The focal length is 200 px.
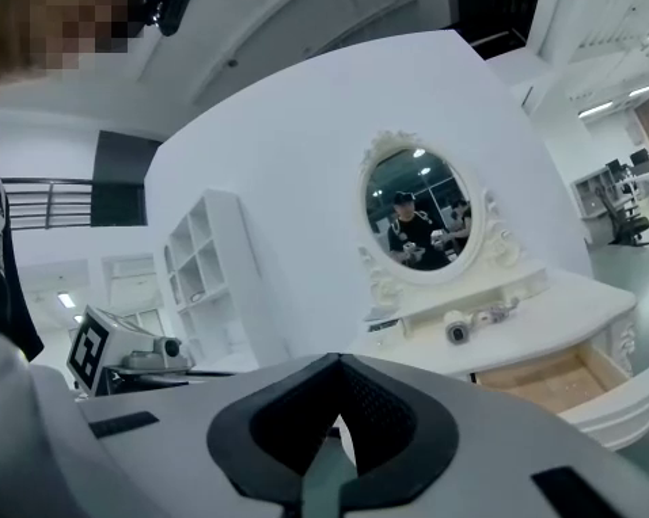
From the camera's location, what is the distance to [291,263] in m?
1.207

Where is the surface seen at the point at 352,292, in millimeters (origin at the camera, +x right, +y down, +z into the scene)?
(138, 168, 1013)

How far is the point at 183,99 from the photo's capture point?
342.8cm

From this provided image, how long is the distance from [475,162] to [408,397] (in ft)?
3.075

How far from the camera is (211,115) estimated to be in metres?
1.610

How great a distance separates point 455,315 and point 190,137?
266.9 centimetres

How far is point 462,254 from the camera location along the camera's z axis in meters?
0.722

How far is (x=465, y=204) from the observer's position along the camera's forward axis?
0.713 meters

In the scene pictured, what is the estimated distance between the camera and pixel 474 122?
2.054 feet

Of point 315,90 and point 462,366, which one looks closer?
point 462,366

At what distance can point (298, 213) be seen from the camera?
114.7 cm

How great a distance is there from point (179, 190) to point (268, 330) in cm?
179.3

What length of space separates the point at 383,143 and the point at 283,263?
2.832 feet

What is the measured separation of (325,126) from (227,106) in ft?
3.793

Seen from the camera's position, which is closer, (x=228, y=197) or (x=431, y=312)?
(x=431, y=312)

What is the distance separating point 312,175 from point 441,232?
723 millimetres

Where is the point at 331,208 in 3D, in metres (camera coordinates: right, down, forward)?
(0.036, -0.261, 1.030)

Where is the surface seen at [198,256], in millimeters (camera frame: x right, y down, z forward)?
(-859, -10, 1309)

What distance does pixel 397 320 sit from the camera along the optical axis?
0.759m

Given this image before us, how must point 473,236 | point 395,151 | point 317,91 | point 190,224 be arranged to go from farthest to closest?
point 190,224 → point 317,91 → point 395,151 → point 473,236

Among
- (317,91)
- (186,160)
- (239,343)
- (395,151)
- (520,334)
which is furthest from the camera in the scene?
(186,160)

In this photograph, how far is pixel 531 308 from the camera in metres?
0.449
